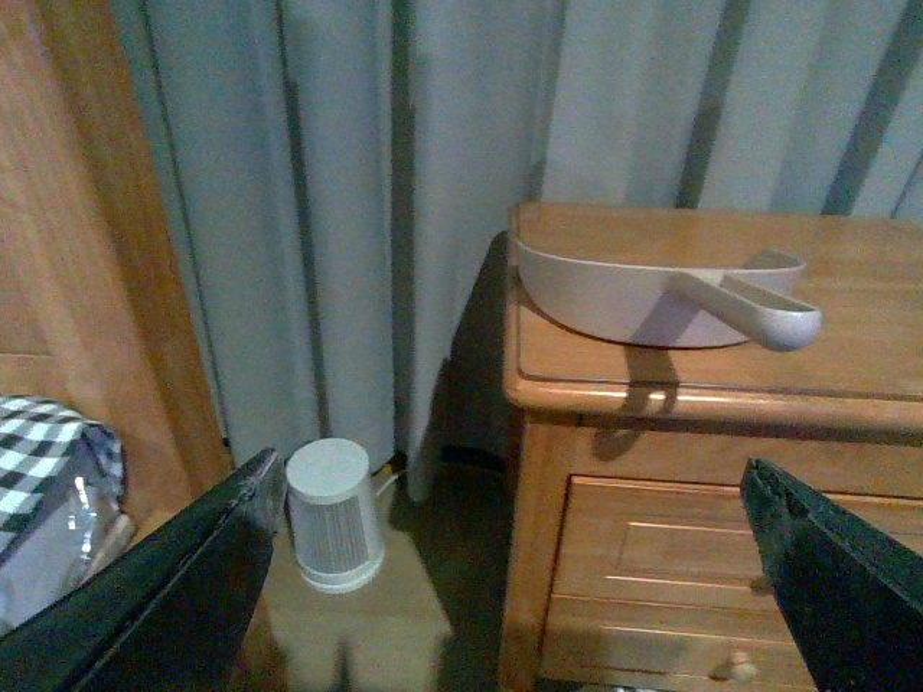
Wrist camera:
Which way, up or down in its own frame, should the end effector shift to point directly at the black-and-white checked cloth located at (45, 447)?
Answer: down
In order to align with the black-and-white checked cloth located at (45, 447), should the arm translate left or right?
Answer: left
